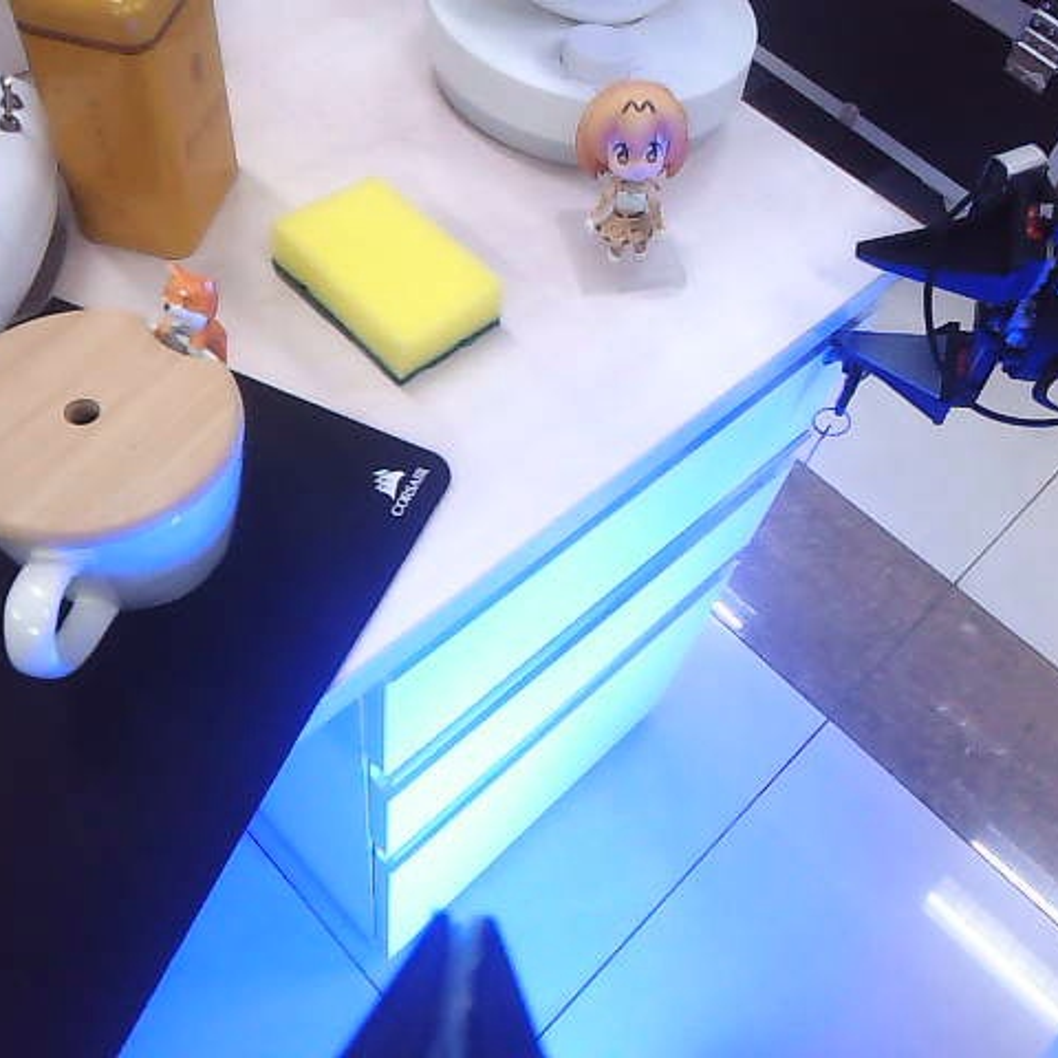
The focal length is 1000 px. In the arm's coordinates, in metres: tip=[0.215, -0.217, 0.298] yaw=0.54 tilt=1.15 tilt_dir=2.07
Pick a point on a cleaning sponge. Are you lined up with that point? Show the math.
Cleaning sponge: pixel (384, 274)
Spot straight below the gripper: below the picture
Error right in the picture ≈ -0.062 m
Error up in the picture ≈ 0.362 m
Picture right, in the arm's axes = (cos(yaw), sin(yaw)) = (cos(0.54), sin(0.54)) = (0.858, 0.514)
Picture up, in the arm's axes = (-sin(yaw), cos(yaw)) = (-0.514, 0.858)
Move = error right * picture right + error up * picture up = -0.062 * (0.858, 0.514) + 0.362 * (-0.514, 0.858) = (-0.239, 0.279) m
New position = tip + move = (0.215, -0.217) + (-0.239, 0.279) = (-0.024, 0.062) m
Distance to move = sqrt((-0.239)^2 + 0.279^2) = 0.367 m
Lined up (within 0.02 m)? 0.367 >= 0.02, so no
